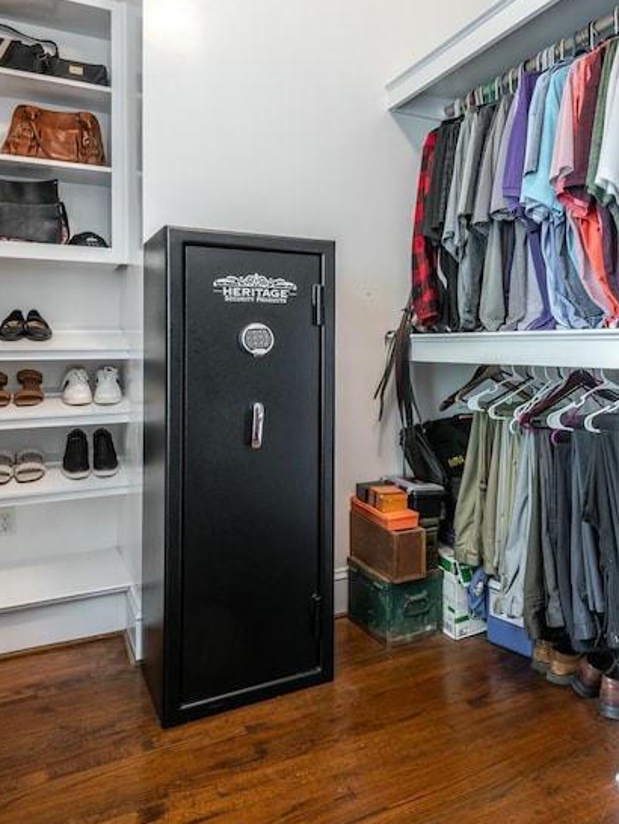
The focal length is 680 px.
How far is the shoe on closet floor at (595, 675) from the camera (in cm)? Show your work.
Edges: (602, 651), (580, 697)
Actual span across the view ≈ 16.0 cm
Span in the image = sqrt((602 - 580)^2 + (697 - 651)^2) = 51 px
Depth = focal length * actual span / span in the image = 680 * 16.0 / 51 = 213.3 cm
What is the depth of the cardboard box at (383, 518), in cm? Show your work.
Edges: (350, 510), (419, 524)
Actual span across the view ≈ 26.5 cm
Span in the image = sqrt((419 - 350)^2 + (524 - 510)^2) = 70 px
Depth = focal length * actual span / span in the image = 680 * 26.5 / 70 = 257.4 cm
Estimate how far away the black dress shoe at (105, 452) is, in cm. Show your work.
Edges: (104, 427), (105, 475)
Actual span across the view ≈ 19.1 cm
Span in the image = sqrt((105 - 104)^2 + (475 - 427)^2) = 48 px
Depth = focal length * actual span / span in the image = 680 * 19.1 / 48 = 270.6 cm
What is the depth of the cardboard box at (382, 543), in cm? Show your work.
Edges: (349, 545), (426, 545)
Actual span across the view ≈ 28.7 cm
Span in the image = 426 - 349 = 77 px
Depth = focal length * actual span / span in the image = 680 * 28.7 / 77 = 253.5 cm
